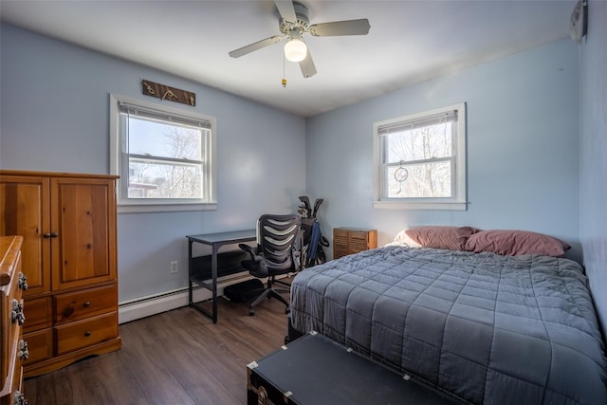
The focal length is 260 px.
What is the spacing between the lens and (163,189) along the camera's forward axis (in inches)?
115

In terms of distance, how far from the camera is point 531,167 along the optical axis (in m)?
2.47

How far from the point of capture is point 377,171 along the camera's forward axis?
356 centimetres

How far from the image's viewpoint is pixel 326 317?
158 centimetres

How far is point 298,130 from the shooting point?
14.4ft

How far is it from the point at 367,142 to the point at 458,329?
292 centimetres

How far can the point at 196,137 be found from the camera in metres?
3.20

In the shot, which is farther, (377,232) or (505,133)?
(377,232)

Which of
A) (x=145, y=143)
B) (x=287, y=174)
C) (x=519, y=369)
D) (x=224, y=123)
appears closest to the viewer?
(x=519, y=369)

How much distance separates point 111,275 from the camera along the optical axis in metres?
2.07

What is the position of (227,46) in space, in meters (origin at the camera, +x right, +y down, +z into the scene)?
(-0.69, -1.40, 2.36)

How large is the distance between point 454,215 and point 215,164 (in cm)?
286

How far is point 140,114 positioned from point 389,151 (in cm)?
297

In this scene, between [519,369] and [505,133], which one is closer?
[519,369]

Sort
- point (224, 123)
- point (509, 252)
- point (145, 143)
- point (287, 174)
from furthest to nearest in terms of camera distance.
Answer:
point (287, 174)
point (224, 123)
point (145, 143)
point (509, 252)

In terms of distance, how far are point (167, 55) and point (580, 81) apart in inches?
141

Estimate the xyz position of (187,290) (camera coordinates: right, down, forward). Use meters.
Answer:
(-1.33, 1.01, 2.99)

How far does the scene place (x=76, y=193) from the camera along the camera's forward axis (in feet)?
6.24

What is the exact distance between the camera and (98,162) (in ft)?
8.02

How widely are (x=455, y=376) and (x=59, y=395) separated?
86.1 inches

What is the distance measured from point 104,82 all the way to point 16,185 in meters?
1.31

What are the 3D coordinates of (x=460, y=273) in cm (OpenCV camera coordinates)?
(107, 49, 179)

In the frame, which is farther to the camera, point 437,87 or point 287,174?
point 287,174
